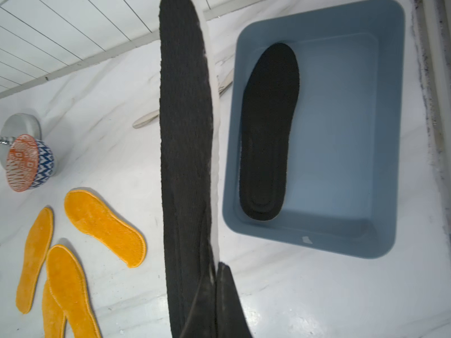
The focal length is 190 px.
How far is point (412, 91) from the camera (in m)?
0.23
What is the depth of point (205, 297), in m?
0.07
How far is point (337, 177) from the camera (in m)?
0.25
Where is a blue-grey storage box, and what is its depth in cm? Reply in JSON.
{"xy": [337, 215], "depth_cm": 24.3}
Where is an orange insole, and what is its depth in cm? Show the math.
Pixel: (89, 214)
Edge pixels: (96, 238), (114, 214)
Size in the image = √((114 - 96)² + (238 - 214)²) = 30 px
Physical size ≈ 6.2 cm
Distance from the camera = focal length × physical size / size in the image = 190 × 6.2 / 30 = 39.3 cm
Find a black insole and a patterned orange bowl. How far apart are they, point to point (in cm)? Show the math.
Black insole: pixel (272, 89), depth ≈ 27.6 cm
Patterned orange bowl: pixel (29, 150), depth ≈ 44.4 cm
Difference in the image plane ≈ 52.5 cm
Depth difference = 44.4 - 27.6 = 16.8 cm
Distance = √(difference in the image plane² + depth difference²) = √(52.5² + 16.8²) = 55.1 cm
